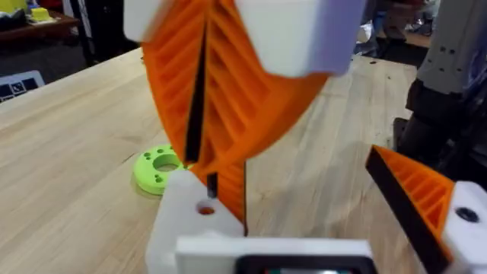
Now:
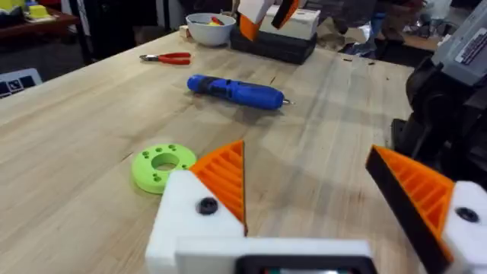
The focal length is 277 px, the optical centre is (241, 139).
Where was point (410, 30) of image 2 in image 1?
[412, 29]
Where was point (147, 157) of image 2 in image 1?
[148, 158]
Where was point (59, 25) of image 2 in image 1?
[61, 27]
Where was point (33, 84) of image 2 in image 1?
[36, 86]
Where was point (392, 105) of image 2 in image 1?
[394, 104]
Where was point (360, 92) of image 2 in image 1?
[361, 91]
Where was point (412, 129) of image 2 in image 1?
[413, 128]
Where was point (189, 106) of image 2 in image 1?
hidden
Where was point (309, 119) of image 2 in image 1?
[310, 120]
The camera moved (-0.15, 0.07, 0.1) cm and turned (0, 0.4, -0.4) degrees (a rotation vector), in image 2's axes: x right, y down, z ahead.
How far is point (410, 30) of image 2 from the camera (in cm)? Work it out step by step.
Same point in image 1: (412, 29)
Lens distortion: small
Corrected for the turn = (412, 29) rotated by (0, -0.4, 0.4) degrees = (410, 31)
Parallax in y = 31 - 30 = 1 px, too small to triangulate
Depth by eye ≈ 163.7 cm
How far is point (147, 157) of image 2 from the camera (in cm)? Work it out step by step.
Same point in image 1: (148, 158)
Lens distortion: small
Corrected for the turn = (148, 158) rotated by (0, -0.4, 0.4) degrees = (146, 157)
Parallax in x = 146 - 147 = -1 px, too small to triangulate
Depth by eye ≈ 39.5 cm
